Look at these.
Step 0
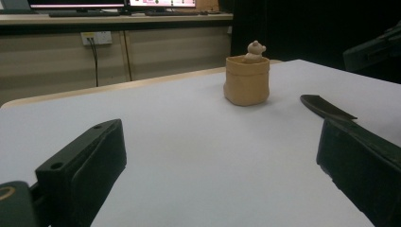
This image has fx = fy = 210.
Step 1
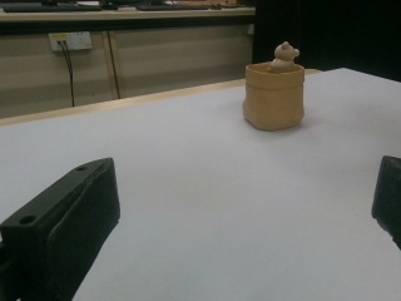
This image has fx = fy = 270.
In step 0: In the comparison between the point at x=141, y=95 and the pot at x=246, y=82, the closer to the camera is the pot at x=246, y=82.
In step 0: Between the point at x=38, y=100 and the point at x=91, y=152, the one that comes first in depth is the point at x=91, y=152.
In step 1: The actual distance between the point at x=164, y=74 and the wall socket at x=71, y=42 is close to 49.9 centimetres.
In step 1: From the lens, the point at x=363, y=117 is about 39.7 centimetres away.
